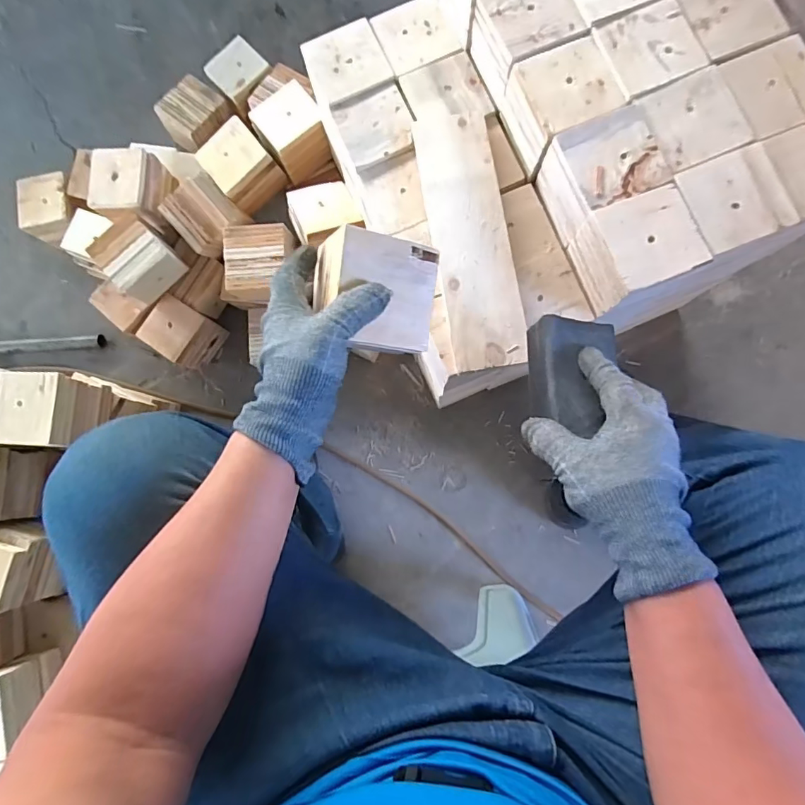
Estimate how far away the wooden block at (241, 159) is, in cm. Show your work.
Endpoints: (214, 133), (269, 201)
True span ≈ 14.1 cm
Span in pixels = √((269 - 214)² + (201 - 133)²) = 87 px
Focal length ≈ 480 px
Distance from the camera = focal length · true span / span in pixels = 480 · 14.1 / 87 = 77.8 cm
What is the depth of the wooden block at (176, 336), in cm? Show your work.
Endpoints: (149, 312), (217, 357)
True span ≈ 14.3 cm
Span in pixels = √((217 - 149)² + (357 - 312)²) = 82 px
Distance from the camera = focal length · true span / span in pixels = 480 · 14.3 / 82 = 83.7 cm
